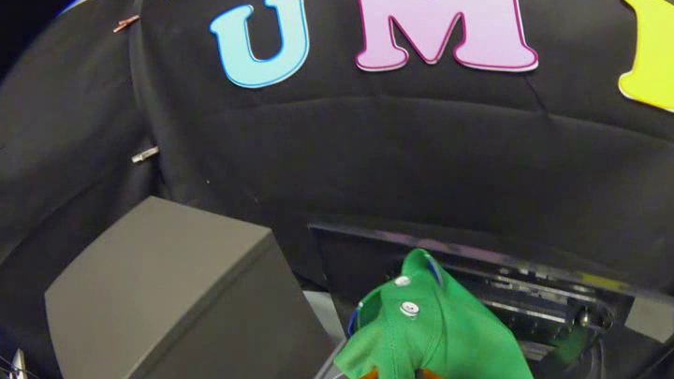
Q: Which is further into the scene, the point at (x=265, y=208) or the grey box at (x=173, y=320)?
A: the point at (x=265, y=208)
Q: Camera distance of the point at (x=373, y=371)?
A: ~0.115 m
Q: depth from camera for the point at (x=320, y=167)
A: ~0.866 m
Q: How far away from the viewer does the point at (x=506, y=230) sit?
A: ~0.669 m
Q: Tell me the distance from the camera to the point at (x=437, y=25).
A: ~0.508 m
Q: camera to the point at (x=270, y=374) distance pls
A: ~0.315 m
